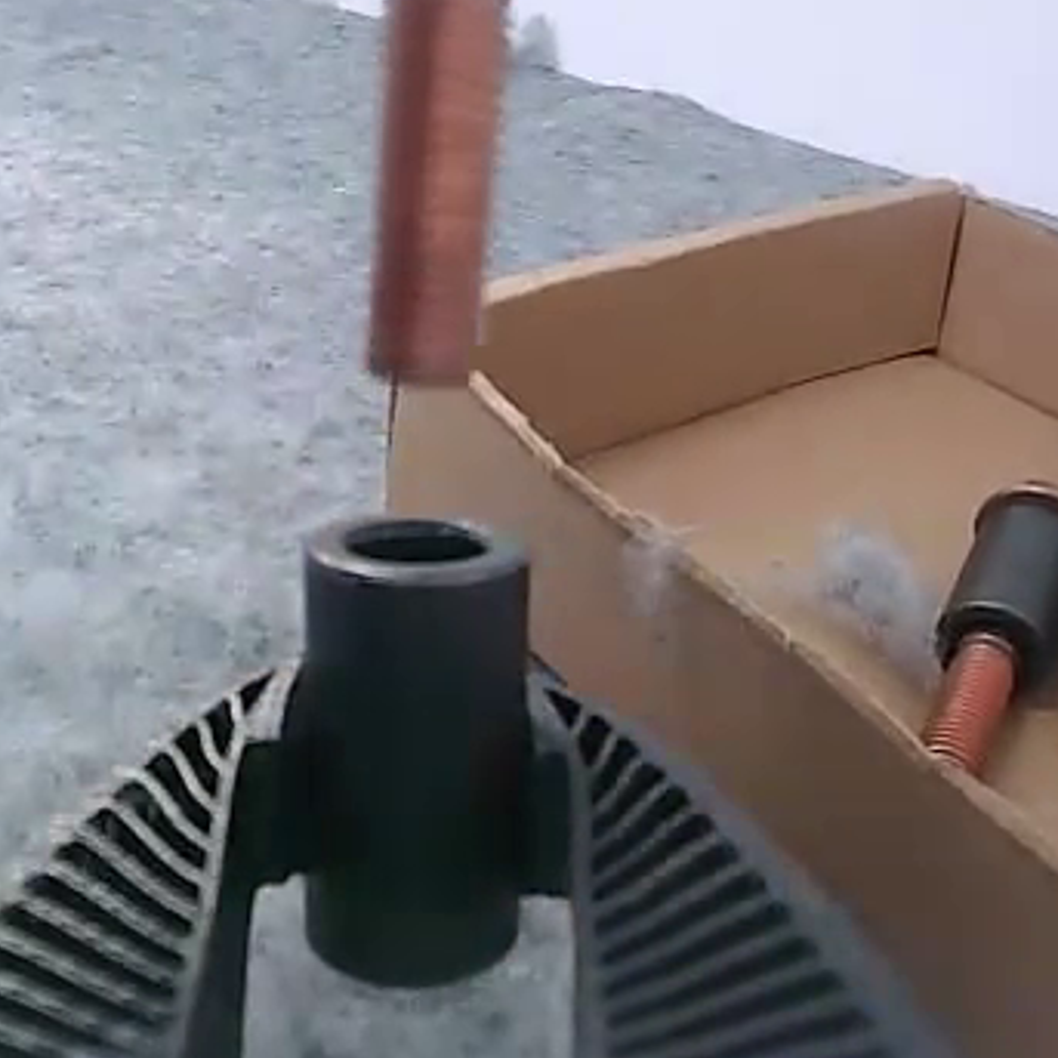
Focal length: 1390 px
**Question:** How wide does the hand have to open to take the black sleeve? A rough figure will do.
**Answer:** 2 centimetres.

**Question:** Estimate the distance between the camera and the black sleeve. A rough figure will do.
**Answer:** 11 centimetres.

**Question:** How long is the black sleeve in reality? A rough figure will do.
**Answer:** 4 centimetres.

